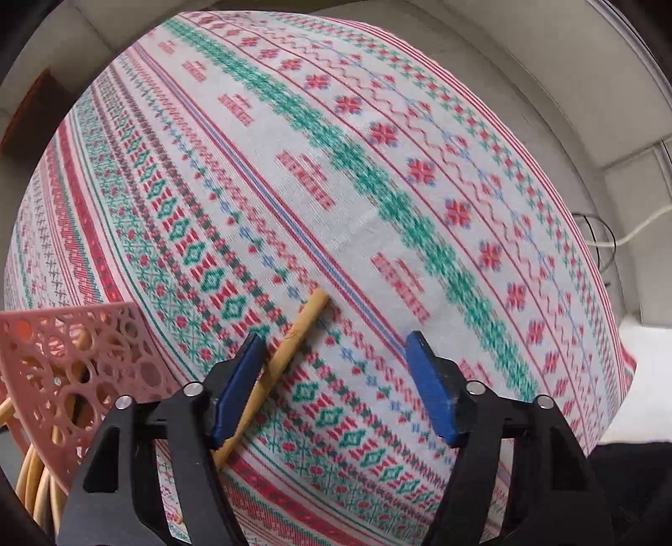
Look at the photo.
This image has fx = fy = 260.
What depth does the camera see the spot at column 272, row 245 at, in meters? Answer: 0.11 m
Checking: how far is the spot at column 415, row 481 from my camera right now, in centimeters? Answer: 10 cm
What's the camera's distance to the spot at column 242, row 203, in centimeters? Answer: 11 cm
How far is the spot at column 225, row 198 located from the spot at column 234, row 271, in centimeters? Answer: 4 cm
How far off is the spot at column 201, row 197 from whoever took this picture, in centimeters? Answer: 11 cm
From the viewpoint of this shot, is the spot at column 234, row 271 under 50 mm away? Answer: nope
